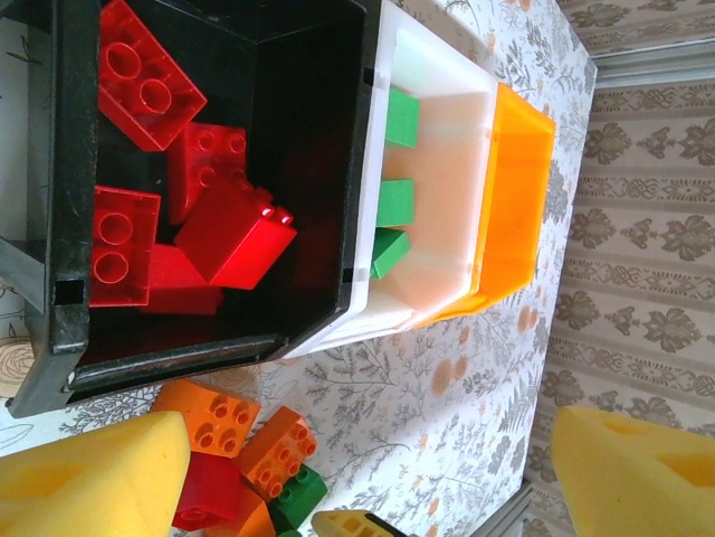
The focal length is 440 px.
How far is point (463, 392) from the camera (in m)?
0.504
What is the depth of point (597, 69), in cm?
68.2
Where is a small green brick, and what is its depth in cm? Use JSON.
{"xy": [403, 106], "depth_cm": 28.3}
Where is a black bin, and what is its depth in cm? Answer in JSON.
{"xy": [282, 67], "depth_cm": 21.3}
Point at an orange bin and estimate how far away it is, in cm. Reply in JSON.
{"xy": [522, 139], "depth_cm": 37.0}
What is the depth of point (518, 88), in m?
0.482
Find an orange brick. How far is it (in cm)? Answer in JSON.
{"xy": [219, 418], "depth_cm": 22.9}
